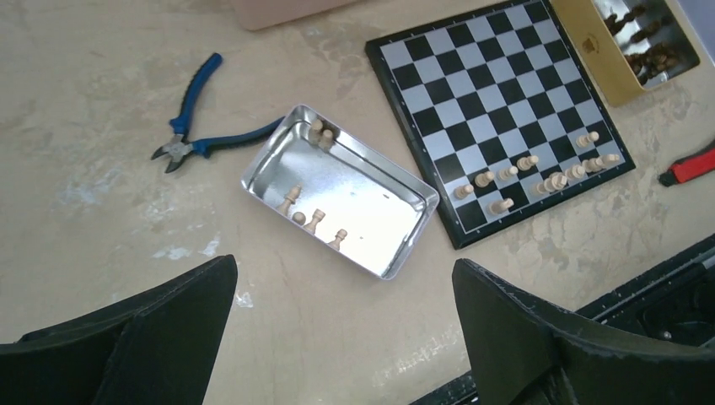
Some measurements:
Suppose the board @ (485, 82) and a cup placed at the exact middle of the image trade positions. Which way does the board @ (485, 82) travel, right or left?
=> left
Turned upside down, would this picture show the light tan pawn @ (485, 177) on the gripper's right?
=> no
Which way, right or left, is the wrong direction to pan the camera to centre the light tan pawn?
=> left
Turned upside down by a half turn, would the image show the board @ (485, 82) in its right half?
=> no
